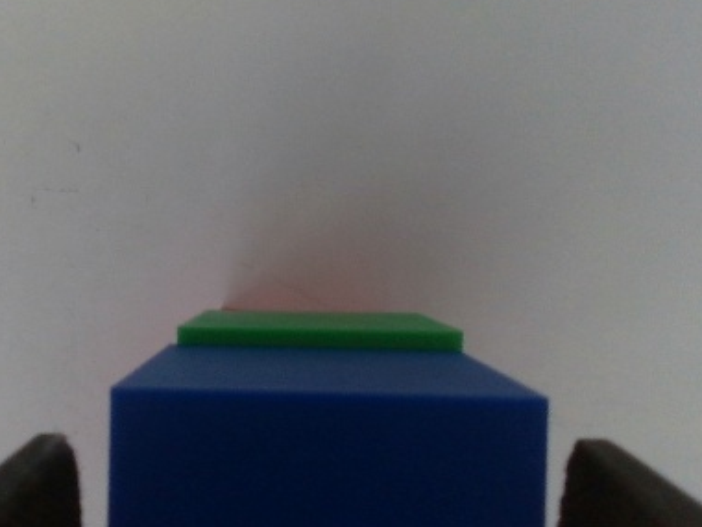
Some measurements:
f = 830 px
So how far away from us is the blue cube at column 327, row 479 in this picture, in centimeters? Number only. 11.8
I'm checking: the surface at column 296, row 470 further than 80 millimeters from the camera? Yes.
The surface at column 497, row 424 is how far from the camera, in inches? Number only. 5.2
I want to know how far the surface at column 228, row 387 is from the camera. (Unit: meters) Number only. 0.121
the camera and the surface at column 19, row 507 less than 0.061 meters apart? No.
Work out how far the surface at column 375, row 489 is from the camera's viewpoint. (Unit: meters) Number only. 0.120
